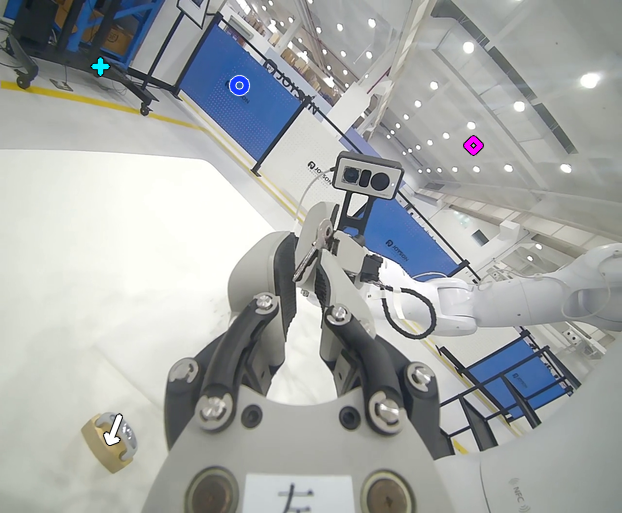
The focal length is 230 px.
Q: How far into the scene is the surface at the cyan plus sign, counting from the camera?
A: roughly 163.0 cm
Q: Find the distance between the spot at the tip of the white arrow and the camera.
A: roughly 16.0 cm
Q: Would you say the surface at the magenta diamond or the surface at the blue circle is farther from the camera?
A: the surface at the magenta diamond
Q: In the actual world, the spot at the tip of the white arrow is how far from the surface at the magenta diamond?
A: roughly 715.9 cm
